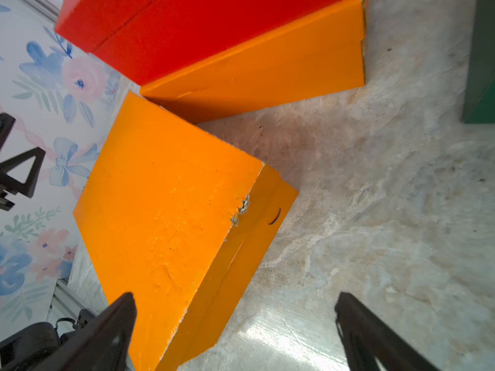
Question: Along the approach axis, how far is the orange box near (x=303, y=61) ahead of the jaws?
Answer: Still 0.22 metres.

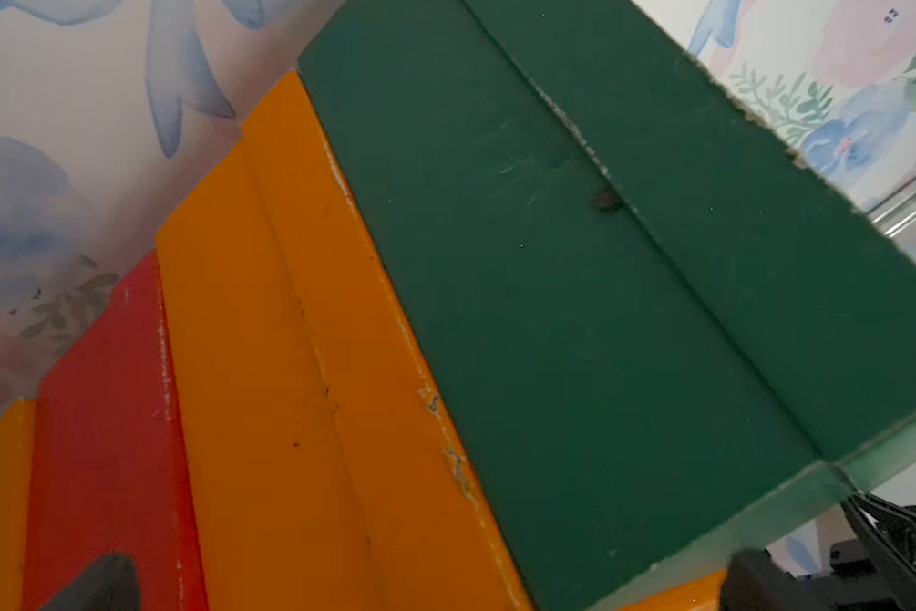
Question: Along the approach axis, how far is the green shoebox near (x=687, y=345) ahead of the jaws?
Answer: Still 0.06 metres.

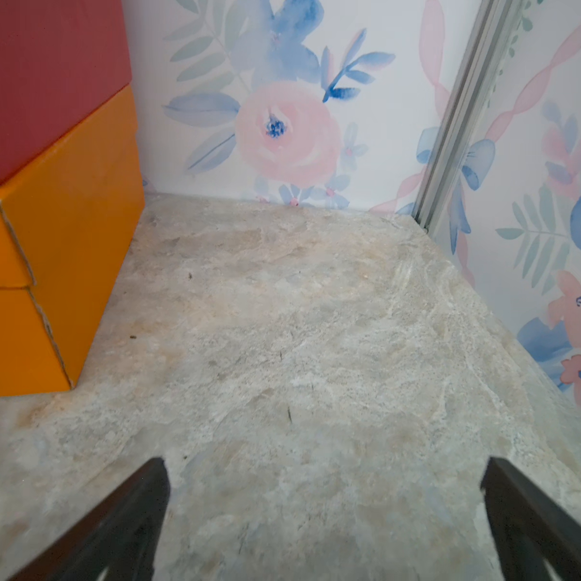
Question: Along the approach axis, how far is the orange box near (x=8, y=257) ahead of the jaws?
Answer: Still 0.07 metres.

